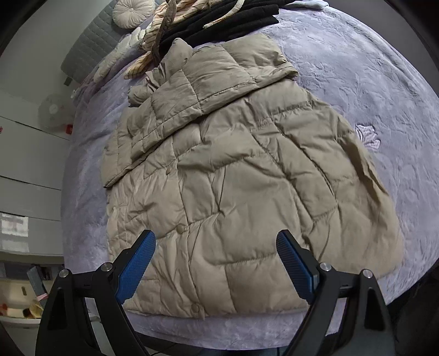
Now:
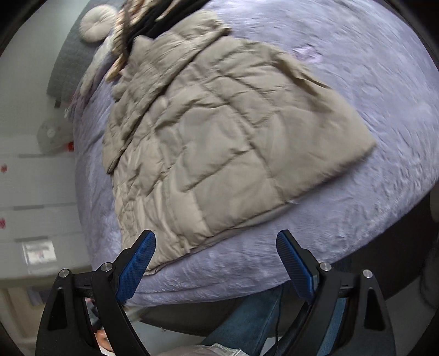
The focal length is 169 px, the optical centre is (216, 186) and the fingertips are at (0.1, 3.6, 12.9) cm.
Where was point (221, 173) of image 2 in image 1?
[268, 263]
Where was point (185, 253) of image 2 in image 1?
[197, 317]
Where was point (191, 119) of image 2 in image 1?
[236, 178]
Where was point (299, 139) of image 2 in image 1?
[352, 248]
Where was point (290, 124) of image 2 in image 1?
[348, 228]
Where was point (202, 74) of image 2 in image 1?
[257, 120]
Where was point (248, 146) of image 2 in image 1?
[302, 239]
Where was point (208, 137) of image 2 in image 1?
[258, 215]
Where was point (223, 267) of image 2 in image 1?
[237, 335]
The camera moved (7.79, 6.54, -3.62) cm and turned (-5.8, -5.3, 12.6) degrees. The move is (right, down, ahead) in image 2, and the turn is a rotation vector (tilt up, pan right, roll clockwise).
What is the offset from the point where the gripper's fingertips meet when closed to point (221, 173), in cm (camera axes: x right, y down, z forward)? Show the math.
Same point in image 1: (268, 263)
Lens distortion: too large to triangulate
Estimated depth: about 19.7 cm
Right of the camera = (x - centre x) * depth / focal length = (221 - 216) * 19.7 / 169 = 0.6 cm
Down from the camera = (y - centre y) * depth / focal length = (173 - 186) * 19.7 / 169 = -1.5 cm
Offset = (right, down, depth) - fingertips = (0.6, -1.5, 19.7) - (0.1, 3.6, 12.9) = (0.5, -5.1, 6.8) cm
Between the fingers? no
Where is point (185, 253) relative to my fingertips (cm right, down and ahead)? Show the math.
Same point in image 1: (197, 317)
Lens distortion: too large to triangulate
Estimated depth: about 24.4 cm
Right of the camera: about -4.9 cm
Down from the camera: about 10.4 cm
Offset = (right, down, depth) - fingertips = (-4.9, 10.4, 24.4) - (0.1, 3.6, 12.9) = (-5.0, 6.8, 11.5) cm
Between the fingers? no
